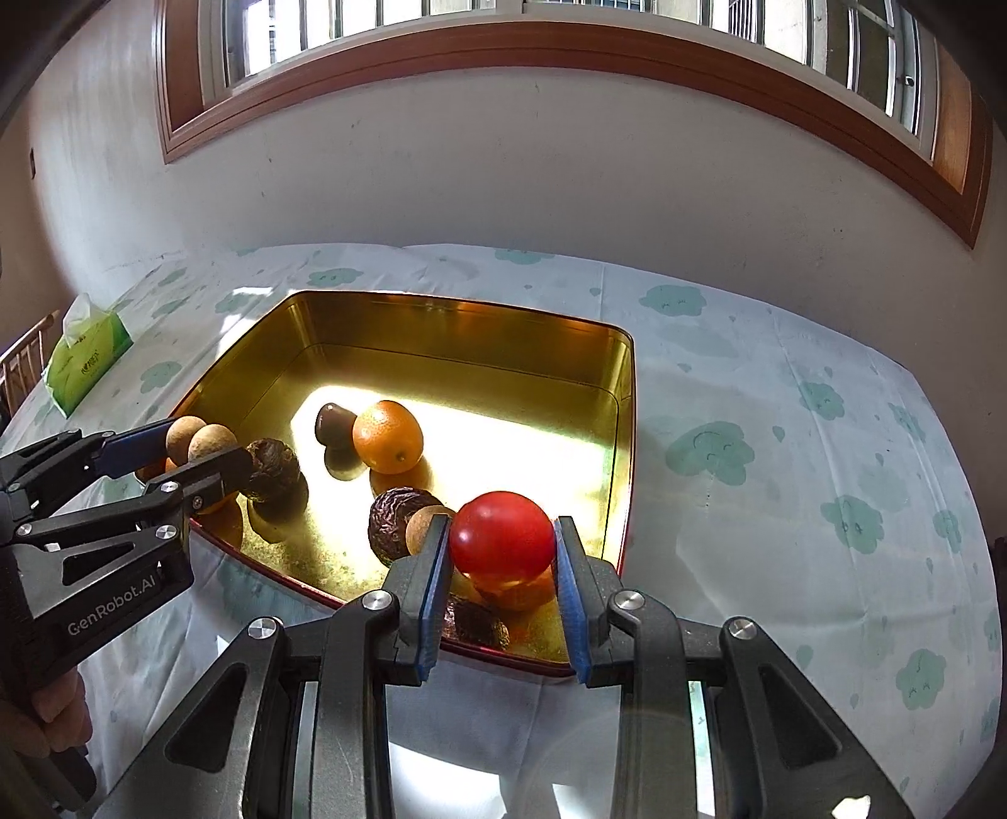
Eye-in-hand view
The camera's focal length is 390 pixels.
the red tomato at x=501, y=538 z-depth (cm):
10
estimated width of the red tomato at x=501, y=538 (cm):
3
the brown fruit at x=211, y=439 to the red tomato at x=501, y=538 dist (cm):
13
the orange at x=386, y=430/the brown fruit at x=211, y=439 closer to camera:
brown fruit
